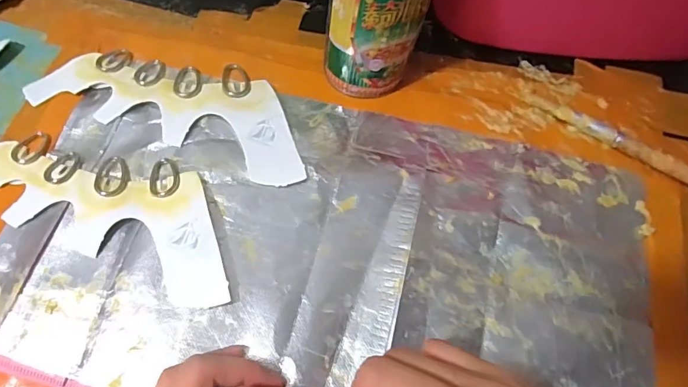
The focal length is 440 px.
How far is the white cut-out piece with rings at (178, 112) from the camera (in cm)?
32.5
